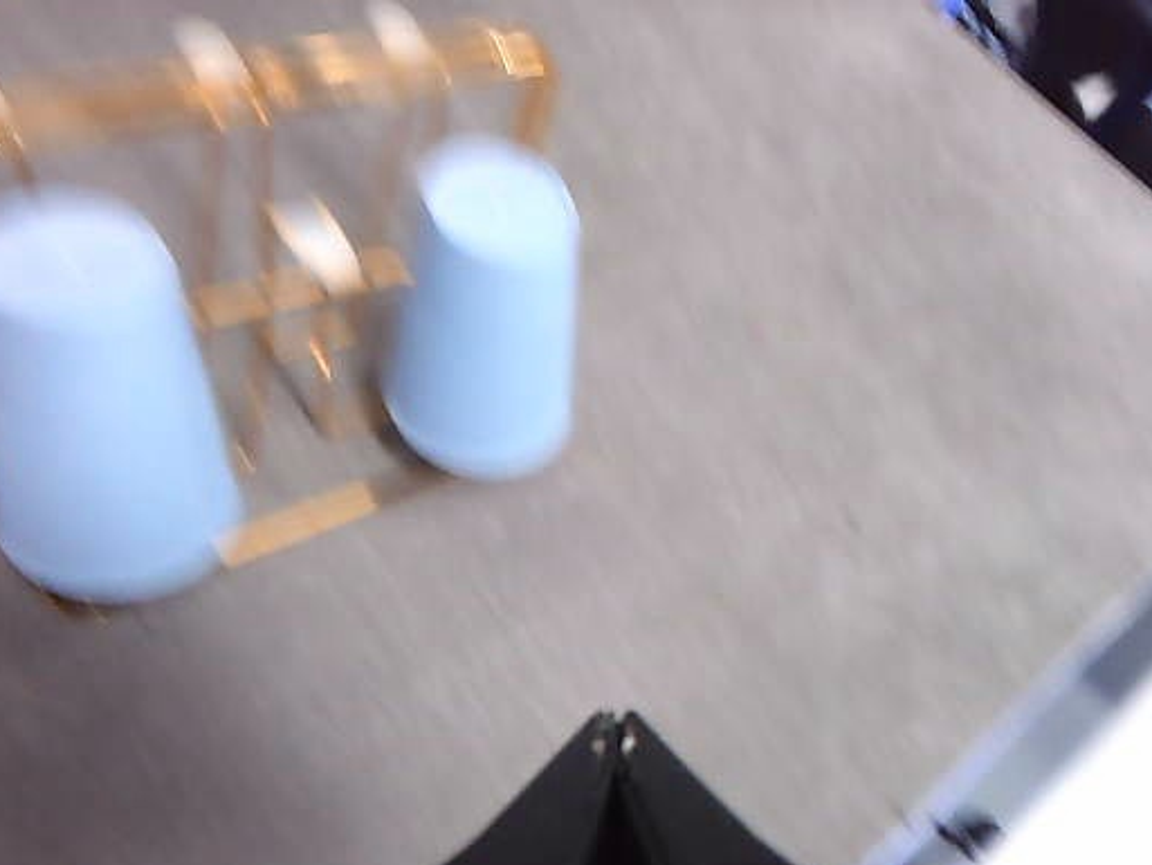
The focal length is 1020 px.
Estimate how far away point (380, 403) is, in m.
0.496
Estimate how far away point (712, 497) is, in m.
0.527
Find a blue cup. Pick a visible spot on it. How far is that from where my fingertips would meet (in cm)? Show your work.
Where the fingertips would meet: at (613, 746), depth: about 13.3 cm
Blue cup: at (479, 365), depth: about 40.8 cm
Forward = object depth - fingertip depth = 40.8 - 13.3 = 27.5 cm
Right of the fingertips: about -5.4 cm
Down from the fingertips: about -9.7 cm
Distance = sqrt(forward^2 + right^2 + down^2) = sqrt(27.5^2 + (-5.4)^2 + (-9.7)^2) = 29.7 cm
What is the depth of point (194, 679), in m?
0.399
